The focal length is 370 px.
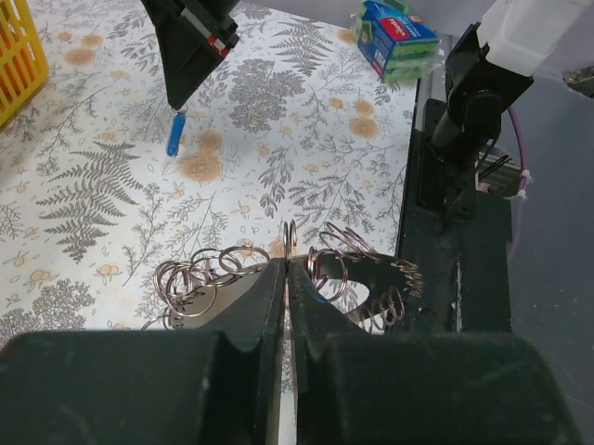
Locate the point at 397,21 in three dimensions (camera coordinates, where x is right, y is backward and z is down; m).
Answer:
(0.155, -0.517, -0.293)

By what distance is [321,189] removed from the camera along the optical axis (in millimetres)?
422

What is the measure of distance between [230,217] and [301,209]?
0.078m

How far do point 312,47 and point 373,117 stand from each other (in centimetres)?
17.0

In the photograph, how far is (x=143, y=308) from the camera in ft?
1.074

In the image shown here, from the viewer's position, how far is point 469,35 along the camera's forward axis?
1.223 ft

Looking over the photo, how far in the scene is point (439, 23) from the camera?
2.044 feet

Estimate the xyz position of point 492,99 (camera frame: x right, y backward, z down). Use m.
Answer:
(0.201, -0.358, -0.125)

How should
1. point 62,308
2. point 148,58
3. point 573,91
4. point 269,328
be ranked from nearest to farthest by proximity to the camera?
point 269,328 → point 62,308 → point 148,58 → point 573,91

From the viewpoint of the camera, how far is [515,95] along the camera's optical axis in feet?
1.183

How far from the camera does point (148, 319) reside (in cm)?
32.3

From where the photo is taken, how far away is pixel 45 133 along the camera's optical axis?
420 mm

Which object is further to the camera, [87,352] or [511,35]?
[511,35]

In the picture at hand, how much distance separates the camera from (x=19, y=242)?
0.347 metres

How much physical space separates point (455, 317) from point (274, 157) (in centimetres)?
26.5

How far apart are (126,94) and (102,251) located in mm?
231

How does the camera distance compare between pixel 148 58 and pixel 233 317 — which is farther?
pixel 148 58

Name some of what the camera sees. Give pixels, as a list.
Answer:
- keyring (291, 234)
